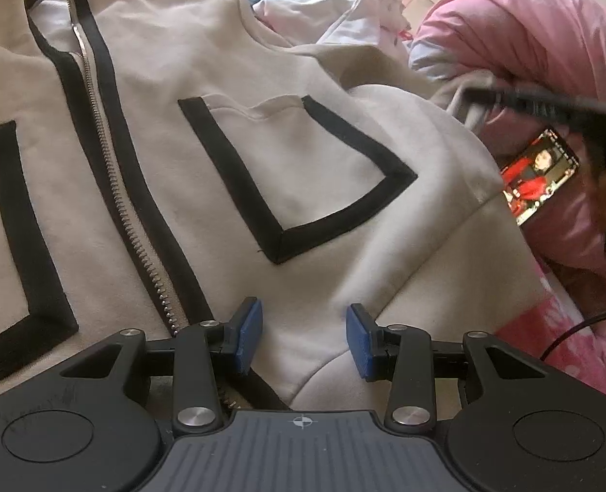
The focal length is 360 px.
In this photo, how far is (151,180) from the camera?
16.6 cm

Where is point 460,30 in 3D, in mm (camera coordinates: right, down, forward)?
(199, -269, 367)

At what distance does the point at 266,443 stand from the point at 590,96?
481mm

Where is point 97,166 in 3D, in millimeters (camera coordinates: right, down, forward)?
(-99, -37, 152)

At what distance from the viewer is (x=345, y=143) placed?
0.805ft

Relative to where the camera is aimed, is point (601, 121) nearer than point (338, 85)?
Yes

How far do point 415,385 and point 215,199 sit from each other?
0.14 metres

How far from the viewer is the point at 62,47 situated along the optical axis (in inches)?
7.68

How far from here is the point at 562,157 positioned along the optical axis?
353 mm

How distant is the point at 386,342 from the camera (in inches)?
4.23

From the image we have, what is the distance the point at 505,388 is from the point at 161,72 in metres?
0.25

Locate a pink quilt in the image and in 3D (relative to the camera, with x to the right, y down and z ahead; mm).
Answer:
[521, 34], at (270, -258, 331)

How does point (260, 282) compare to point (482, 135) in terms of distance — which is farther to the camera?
point (482, 135)

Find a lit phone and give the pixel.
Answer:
[538,177]

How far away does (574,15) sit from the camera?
0.28m

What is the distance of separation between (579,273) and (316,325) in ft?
1.46

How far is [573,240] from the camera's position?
36.5 centimetres

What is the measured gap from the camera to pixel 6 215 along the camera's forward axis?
11.2cm

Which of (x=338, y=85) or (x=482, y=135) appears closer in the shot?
(x=338, y=85)

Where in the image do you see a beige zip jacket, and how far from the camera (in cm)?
(186, 140), 19.3 cm
